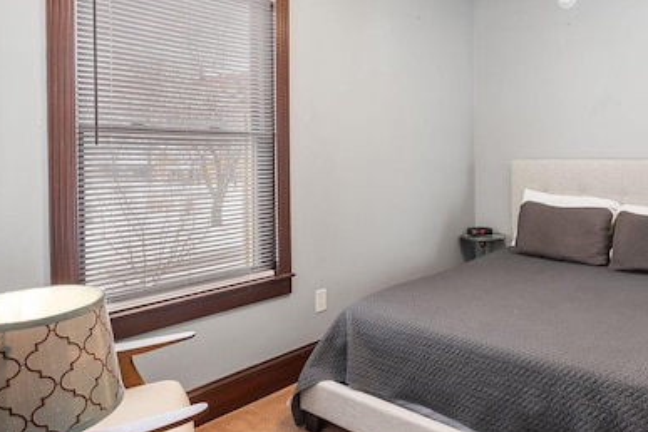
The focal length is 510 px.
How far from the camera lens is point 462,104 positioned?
3.88 meters

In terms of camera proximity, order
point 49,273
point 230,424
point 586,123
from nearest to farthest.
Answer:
point 49,273 → point 230,424 → point 586,123

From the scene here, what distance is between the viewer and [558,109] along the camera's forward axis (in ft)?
11.4

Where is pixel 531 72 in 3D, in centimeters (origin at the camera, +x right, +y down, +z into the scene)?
(158, -109, 359)

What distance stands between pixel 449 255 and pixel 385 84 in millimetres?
1442

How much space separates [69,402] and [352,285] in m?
2.21

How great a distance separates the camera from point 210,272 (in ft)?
8.50

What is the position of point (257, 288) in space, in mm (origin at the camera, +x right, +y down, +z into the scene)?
(-314, 355, 2704)

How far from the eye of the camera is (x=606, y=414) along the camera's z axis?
4.84ft

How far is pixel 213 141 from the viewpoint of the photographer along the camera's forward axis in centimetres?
252

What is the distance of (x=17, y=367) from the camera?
1031 millimetres

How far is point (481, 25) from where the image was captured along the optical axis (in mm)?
3864

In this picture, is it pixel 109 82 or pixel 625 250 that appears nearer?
pixel 109 82

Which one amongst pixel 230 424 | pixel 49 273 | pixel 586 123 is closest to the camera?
pixel 49 273

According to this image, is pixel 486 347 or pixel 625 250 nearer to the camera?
pixel 486 347

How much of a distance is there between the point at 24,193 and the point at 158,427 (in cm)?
114

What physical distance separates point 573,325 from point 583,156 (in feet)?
6.31

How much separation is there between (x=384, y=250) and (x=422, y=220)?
452mm

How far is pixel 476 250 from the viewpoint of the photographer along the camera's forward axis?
3916 millimetres

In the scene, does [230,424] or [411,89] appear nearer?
[230,424]

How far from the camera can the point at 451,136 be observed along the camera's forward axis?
3803 millimetres

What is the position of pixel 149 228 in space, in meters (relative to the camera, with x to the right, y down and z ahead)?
(-0.73, 0.04, 2.37)

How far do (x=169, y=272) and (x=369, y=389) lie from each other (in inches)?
40.4
